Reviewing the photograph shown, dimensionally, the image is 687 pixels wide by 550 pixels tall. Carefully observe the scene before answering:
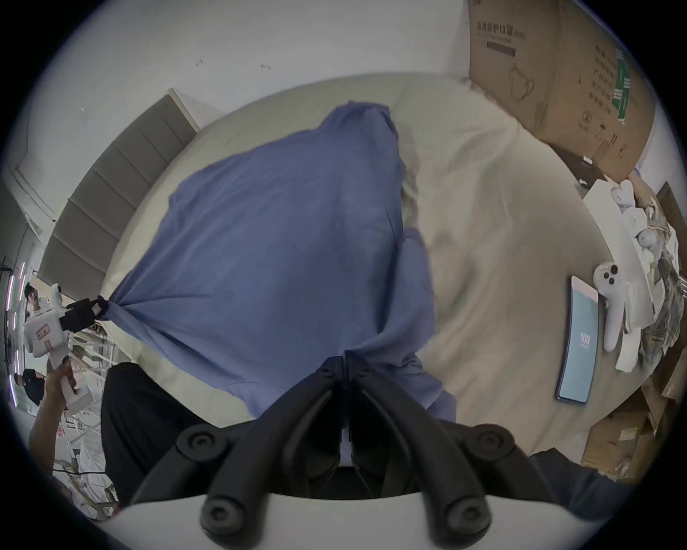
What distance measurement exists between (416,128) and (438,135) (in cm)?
4.6

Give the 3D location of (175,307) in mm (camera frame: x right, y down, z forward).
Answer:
(-257, 49, 240)

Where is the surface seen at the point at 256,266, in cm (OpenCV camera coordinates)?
(-10.7, -1.0, 23.5)

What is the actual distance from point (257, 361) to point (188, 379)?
13.5 cm

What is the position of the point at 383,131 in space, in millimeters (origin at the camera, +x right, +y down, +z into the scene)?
(64, -227, 265)

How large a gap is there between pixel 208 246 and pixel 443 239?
33.3cm

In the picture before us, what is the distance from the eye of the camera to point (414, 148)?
11.18 inches

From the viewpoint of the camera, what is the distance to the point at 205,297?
0.24m

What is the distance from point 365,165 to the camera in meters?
0.25

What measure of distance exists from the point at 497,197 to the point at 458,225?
0.307ft

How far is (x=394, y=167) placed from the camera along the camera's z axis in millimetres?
233

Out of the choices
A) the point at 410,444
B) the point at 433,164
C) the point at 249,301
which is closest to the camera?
the point at 410,444

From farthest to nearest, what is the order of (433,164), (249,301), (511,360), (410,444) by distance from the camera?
(433,164) > (249,301) > (511,360) > (410,444)

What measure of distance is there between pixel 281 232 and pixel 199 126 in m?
1.31

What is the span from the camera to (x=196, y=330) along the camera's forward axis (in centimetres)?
21.6

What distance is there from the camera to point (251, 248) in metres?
0.25

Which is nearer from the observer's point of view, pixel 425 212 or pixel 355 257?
pixel 355 257

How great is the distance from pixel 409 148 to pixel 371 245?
0.718 ft

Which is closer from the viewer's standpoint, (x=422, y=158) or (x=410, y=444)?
(x=410, y=444)

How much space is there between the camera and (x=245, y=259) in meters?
0.24

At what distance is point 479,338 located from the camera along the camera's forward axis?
16.0cm

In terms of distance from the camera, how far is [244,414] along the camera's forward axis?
17.2 cm

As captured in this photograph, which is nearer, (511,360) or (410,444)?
(410,444)
